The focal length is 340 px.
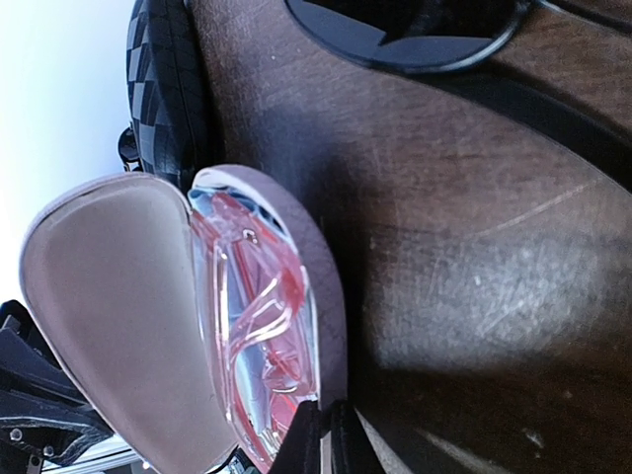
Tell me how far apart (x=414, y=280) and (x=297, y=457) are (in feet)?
0.151

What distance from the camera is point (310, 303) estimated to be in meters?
0.074

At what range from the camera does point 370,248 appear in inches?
2.76

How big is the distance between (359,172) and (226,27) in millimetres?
94

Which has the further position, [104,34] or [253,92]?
[104,34]

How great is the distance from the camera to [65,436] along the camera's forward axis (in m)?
0.104

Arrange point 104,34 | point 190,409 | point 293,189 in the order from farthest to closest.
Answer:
point 104,34 > point 190,409 > point 293,189

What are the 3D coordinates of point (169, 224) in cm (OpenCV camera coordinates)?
(-5.5, -0.4, 11.3)

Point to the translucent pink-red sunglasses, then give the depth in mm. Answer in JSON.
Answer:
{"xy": [259, 326], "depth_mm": 98}

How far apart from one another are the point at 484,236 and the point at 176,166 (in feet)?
0.420

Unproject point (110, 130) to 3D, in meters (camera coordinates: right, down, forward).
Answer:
(-0.363, -0.178, 0.480)

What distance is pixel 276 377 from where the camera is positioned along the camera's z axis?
0.319 feet

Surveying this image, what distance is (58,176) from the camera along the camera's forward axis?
447mm

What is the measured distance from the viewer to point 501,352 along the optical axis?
46 mm

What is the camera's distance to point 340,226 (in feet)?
0.258

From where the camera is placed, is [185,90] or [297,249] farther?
[185,90]

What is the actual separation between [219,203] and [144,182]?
0.098 feet

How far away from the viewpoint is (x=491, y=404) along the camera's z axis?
49 mm
